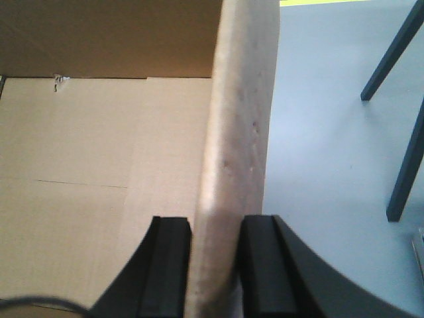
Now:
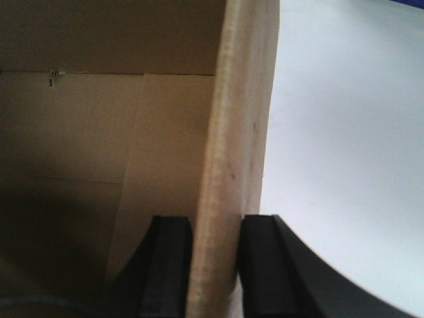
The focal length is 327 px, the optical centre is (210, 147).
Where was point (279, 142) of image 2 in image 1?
[283, 142]
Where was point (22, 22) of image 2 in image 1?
[41, 34]
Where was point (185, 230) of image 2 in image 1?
on the gripper
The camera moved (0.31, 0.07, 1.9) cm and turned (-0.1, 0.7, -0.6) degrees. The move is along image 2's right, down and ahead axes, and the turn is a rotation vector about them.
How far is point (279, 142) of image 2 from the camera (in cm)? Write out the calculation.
In image 1: (283, 142)
Lens distortion: small
With the camera's turn undone = (283, 142) rotated by (0.1, -0.7, 0.6) degrees = (279, 142)
Disparity in x = 279 − 279 = 0 px, too small to triangulate
Depth by eye ≈ 43.4 cm
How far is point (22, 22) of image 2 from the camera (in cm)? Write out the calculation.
In image 1: (41, 34)
Lens distortion: small
With the camera's turn undone = (41, 34) rotated by (0.1, -0.7, 0.6) degrees = (37, 31)
Disparity in x = 37 − 22 = 15 px
Pixels from centre = 37 − 210 = -173 px
Depth = (focal length × move right − pixels from centre × move ahead) / disparity = (327 × 0.31 − (-173) × 1.9) / 15 = (101.37 − (-328.7)) / 15 = 430.07 / 15 = 28.7 cm
